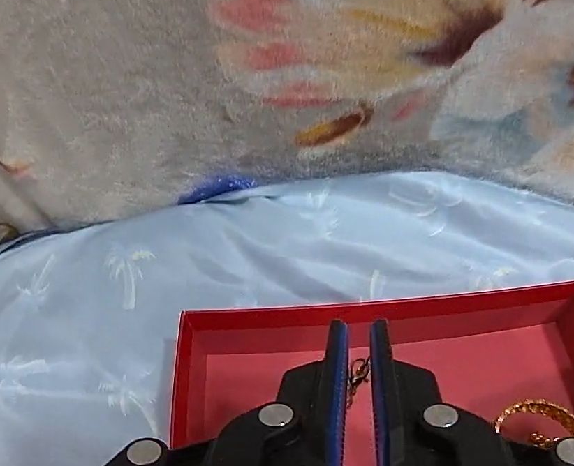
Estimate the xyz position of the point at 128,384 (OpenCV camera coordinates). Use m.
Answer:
(-0.106, 0.097, 0.255)

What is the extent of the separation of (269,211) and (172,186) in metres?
0.085

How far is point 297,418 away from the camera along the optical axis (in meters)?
0.079

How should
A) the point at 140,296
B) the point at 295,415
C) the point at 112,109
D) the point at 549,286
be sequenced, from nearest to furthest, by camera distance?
the point at 295,415
the point at 549,286
the point at 112,109
the point at 140,296

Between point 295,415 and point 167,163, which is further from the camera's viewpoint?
point 167,163

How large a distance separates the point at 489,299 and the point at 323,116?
15.3cm

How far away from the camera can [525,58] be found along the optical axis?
0.709 feet

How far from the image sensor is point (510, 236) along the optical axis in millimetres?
276

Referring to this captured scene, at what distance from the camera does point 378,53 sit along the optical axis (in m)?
0.227

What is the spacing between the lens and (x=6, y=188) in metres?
0.317

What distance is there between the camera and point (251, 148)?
297mm

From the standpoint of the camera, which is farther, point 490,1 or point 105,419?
point 105,419

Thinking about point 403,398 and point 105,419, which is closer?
point 403,398

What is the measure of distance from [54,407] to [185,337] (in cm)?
12.2

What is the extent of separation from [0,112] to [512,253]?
392 millimetres

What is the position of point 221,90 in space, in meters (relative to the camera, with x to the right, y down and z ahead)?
(-0.043, -0.088, 0.257)

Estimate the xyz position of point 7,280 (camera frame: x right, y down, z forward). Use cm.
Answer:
(-23.8, 4.1, 30.5)

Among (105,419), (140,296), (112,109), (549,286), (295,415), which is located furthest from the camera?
(140,296)

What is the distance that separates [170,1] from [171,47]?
3.1cm

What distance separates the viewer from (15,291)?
0.971ft

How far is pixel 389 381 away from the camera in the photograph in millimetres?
88

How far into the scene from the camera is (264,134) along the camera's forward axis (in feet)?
0.937

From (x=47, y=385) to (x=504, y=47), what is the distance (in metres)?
0.364
